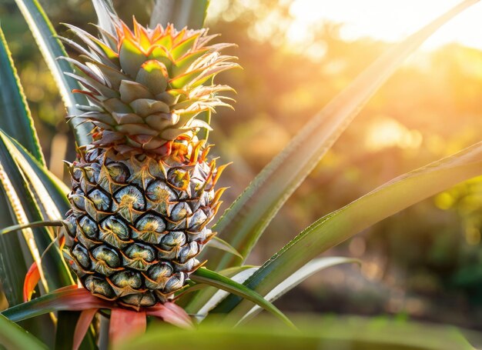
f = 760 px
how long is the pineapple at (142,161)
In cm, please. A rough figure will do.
22cm
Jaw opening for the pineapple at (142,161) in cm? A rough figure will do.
11cm
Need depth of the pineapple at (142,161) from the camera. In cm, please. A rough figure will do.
58cm
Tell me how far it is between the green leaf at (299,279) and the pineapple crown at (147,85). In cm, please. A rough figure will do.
21cm
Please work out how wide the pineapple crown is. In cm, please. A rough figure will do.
12cm
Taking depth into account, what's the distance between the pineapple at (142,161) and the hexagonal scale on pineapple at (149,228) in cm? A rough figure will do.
5cm
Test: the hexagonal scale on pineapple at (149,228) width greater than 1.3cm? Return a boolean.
true
